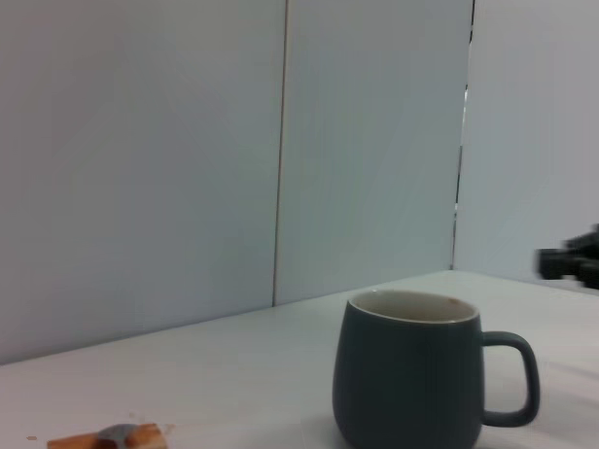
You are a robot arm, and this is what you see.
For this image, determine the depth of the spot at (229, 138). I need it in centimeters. 59.1
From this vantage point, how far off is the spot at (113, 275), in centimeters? 52.5
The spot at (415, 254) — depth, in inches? 34.6
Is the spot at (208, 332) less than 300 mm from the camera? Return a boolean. false
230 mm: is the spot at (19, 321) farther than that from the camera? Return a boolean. true
